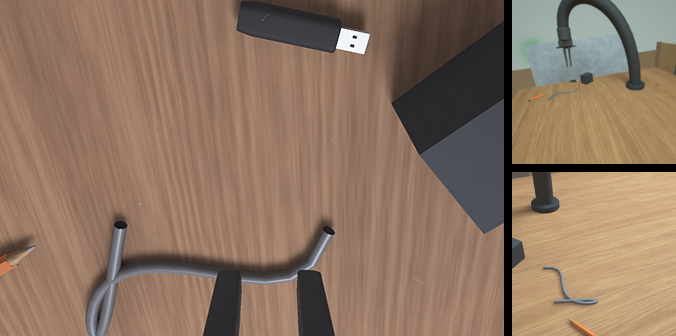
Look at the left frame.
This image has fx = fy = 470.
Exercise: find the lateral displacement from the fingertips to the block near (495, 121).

Right by 7.5 centimetres.

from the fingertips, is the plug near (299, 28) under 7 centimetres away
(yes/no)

No.

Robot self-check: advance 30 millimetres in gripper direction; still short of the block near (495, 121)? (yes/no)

Yes.

